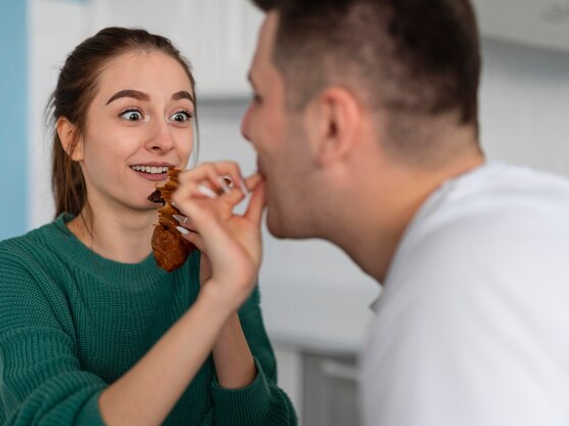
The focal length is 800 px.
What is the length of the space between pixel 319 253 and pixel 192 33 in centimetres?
76

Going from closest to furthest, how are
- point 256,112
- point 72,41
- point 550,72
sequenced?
point 256,112, point 550,72, point 72,41

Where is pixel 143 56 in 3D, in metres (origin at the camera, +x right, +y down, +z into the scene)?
(-0.23, -0.25, 1.29)

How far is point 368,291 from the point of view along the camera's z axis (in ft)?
7.21

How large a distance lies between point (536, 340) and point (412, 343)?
0.32 ft

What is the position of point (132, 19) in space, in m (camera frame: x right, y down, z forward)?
(-0.47, -0.60, 2.50)

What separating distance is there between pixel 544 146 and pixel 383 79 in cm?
140

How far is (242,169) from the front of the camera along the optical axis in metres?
2.44

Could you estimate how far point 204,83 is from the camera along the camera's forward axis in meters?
2.34

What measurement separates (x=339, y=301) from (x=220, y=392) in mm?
1009

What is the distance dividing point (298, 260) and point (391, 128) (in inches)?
60.1

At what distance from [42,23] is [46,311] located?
1.43m

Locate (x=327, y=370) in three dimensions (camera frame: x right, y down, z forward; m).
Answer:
(0.12, 0.44, 2.23)

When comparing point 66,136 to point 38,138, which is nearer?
point 66,136

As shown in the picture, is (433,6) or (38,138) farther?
(38,138)

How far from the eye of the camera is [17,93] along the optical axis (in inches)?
90.0

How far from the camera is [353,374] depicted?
2160 millimetres

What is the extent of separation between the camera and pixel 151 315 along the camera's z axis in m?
1.32

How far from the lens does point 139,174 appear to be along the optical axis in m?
1.26

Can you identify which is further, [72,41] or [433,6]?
[72,41]

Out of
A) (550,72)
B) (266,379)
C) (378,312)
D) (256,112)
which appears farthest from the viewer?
(550,72)

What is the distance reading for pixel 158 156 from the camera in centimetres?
127

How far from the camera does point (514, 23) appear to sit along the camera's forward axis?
1.86 m
